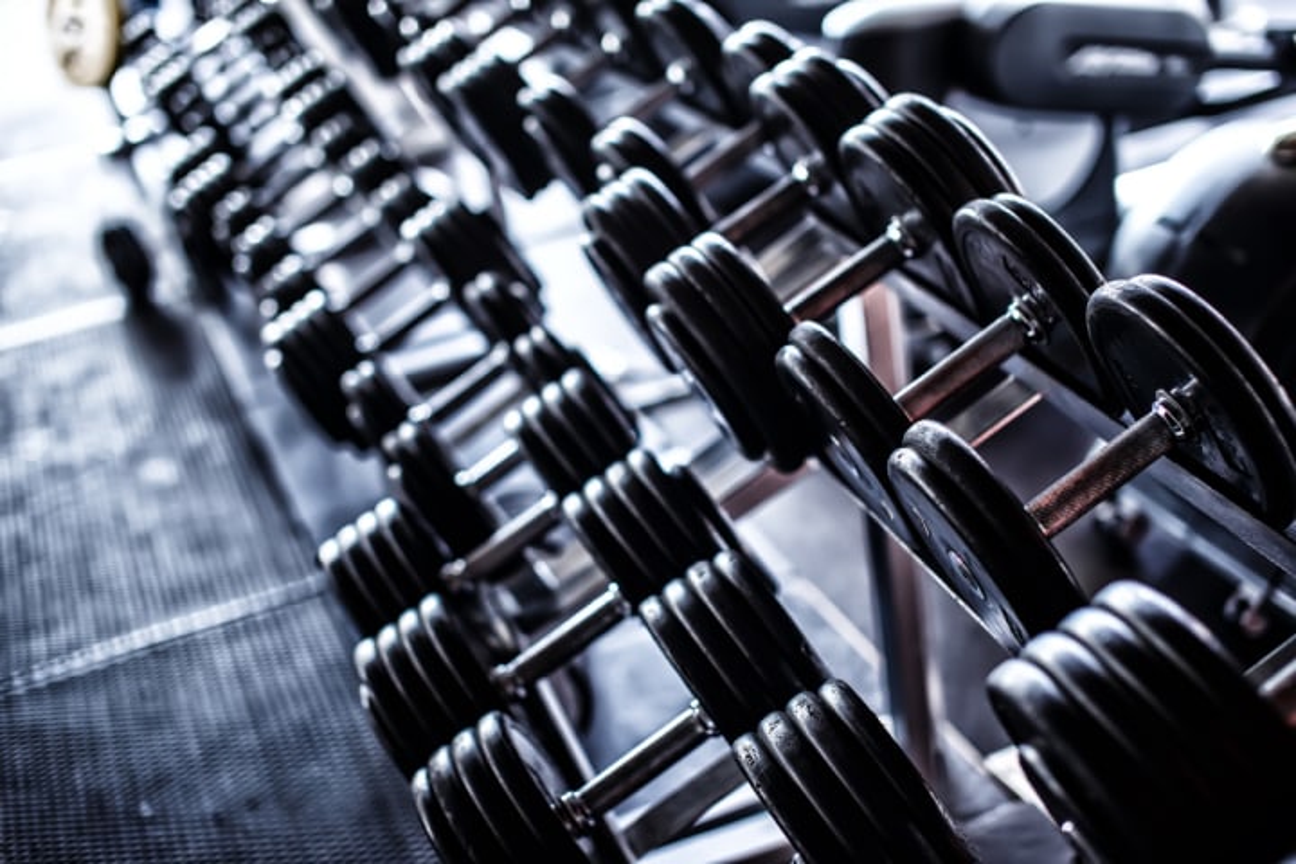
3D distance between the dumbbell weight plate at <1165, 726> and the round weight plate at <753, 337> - 2 feet
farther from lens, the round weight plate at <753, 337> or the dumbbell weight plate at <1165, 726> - the round weight plate
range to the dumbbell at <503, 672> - 6 feet
